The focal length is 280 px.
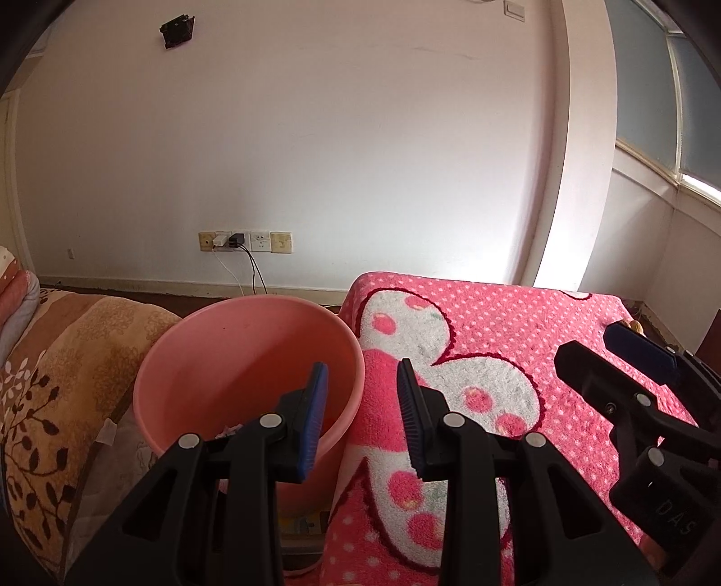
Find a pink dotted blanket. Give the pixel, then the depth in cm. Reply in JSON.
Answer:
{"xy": [496, 325], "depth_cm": 33.2}

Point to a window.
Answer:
[667, 104]

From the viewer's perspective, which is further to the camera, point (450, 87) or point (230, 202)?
point (230, 202)

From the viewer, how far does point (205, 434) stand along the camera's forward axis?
27.9 centimetres

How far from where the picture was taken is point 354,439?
0.19m

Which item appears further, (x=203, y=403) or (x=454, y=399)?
(x=203, y=403)

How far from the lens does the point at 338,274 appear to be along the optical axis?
1.12 metres

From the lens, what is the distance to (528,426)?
0.20m

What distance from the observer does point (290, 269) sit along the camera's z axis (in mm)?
1110

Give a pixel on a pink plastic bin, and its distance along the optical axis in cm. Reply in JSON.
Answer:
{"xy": [235, 361], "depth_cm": 32.4}

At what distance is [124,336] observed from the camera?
0.25m

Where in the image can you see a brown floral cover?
(68,361)

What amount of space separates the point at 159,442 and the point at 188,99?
3.809ft

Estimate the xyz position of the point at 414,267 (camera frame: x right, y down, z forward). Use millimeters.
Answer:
(212, -121, 1087)

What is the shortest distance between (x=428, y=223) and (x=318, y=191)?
1.374 ft

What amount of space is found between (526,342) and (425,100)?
837 mm

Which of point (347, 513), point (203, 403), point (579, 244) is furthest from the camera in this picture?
point (579, 244)

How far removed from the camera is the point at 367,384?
23.7 centimetres

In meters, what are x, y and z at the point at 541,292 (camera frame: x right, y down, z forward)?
(0.294, -0.008, 0.385)

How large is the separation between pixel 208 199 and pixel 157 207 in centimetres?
30.0

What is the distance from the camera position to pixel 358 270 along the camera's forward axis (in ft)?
3.63
